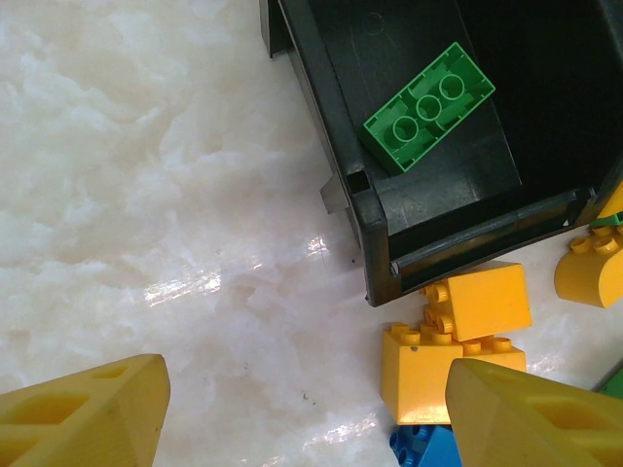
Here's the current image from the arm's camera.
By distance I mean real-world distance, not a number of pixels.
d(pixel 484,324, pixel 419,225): 6.1 centimeters.
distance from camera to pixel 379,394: 21.5 centimeters.
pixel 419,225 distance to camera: 21.2 centimeters.
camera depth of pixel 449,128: 18.8 centimeters.
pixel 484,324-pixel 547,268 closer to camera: Pixel 484,324.
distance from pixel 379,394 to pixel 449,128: 14.7 centimeters.
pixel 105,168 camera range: 20.5 centimeters.
